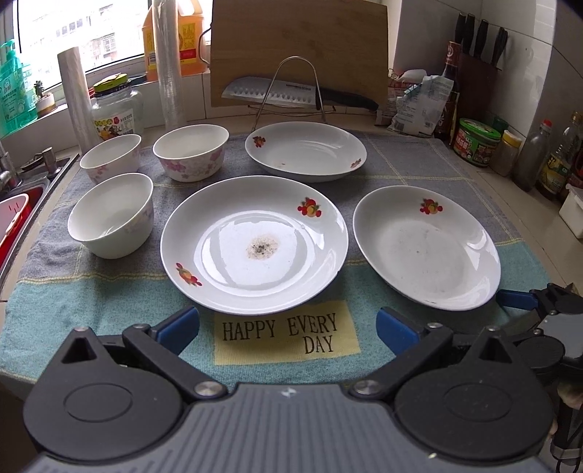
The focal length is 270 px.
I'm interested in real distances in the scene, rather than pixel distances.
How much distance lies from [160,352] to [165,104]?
0.518 metres

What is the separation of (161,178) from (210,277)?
20.3 centimetres

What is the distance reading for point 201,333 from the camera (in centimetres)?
21.3

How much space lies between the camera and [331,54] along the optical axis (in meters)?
0.423

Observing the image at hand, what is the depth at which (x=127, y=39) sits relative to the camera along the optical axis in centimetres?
45.1

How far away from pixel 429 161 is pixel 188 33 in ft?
1.781

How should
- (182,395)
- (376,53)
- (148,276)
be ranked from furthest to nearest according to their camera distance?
(376,53), (148,276), (182,395)

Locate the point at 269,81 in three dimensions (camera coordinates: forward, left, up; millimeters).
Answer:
(427, 34, 295)

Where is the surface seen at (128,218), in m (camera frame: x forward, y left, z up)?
(0.292, 0.197, 0.031)

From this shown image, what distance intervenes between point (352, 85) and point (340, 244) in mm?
384

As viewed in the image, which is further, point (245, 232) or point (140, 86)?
point (140, 86)

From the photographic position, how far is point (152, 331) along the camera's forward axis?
0.315 feet

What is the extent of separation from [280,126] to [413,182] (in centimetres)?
23.8

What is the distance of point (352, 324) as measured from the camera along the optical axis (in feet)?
0.732

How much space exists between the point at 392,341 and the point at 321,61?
50.2cm

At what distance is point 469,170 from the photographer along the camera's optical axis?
446mm

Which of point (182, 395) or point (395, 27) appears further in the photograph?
point (395, 27)

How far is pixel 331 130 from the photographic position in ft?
1.417

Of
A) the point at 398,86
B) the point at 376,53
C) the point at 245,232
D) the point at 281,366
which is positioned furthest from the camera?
the point at 398,86

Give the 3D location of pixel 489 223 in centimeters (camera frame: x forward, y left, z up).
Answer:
(33.1, -30.8, 3.2)

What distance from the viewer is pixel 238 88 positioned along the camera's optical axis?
429mm

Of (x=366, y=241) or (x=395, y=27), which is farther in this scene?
(x=395, y=27)

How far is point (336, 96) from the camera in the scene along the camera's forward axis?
45.0 centimetres
